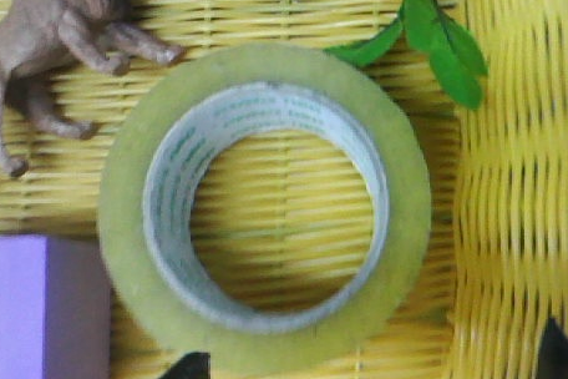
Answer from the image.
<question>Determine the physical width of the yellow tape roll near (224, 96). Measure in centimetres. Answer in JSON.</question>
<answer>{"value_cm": 11.3}</answer>
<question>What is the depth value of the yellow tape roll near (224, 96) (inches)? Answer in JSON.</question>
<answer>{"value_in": 8.5}</answer>
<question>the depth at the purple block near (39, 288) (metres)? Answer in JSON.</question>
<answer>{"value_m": 0.196}</answer>
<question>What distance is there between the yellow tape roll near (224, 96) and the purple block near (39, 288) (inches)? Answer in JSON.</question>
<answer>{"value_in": 3.4}</answer>
